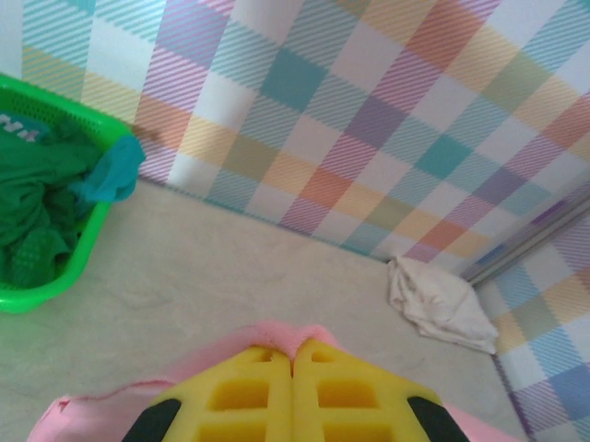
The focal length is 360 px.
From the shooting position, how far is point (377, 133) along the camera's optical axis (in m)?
0.683

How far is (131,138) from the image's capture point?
24.19 inches

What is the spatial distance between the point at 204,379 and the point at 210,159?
667mm

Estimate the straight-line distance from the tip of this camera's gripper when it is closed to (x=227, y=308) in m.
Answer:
0.537

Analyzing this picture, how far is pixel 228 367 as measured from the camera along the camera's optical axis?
74 millimetres

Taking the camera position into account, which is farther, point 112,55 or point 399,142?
point 399,142

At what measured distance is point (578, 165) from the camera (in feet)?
2.506

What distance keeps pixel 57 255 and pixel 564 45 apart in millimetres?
831

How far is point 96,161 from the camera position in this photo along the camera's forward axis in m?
0.609

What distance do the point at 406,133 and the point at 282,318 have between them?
416mm

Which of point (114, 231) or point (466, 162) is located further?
point (466, 162)

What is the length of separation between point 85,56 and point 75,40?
0.99 inches

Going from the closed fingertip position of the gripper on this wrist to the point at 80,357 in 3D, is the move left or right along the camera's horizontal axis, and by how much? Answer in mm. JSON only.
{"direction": "left", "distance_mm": 266}

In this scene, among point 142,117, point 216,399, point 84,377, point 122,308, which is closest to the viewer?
point 216,399

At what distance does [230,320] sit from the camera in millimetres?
594

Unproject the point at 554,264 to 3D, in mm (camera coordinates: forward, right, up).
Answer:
(861, 637, -102)

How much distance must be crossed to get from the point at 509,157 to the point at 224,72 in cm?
59.0

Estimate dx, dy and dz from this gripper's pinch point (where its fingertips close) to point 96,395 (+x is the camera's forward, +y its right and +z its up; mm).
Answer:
(343, -236, -176)

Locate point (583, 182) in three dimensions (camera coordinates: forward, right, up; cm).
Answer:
(80.2, 65.7, 8.9)

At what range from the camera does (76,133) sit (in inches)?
23.89

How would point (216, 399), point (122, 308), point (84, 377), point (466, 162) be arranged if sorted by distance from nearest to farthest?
point (216, 399)
point (84, 377)
point (122, 308)
point (466, 162)

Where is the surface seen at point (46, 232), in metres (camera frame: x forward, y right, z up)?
(0.469, -0.318, -0.013)

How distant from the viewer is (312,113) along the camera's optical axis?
64.7 cm

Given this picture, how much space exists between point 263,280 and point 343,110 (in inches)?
13.61

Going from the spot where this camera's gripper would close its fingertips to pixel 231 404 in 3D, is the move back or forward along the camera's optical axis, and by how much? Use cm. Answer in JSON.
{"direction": "back", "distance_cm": 2.0}

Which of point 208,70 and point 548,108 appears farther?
point 548,108

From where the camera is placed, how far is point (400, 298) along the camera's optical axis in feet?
2.703
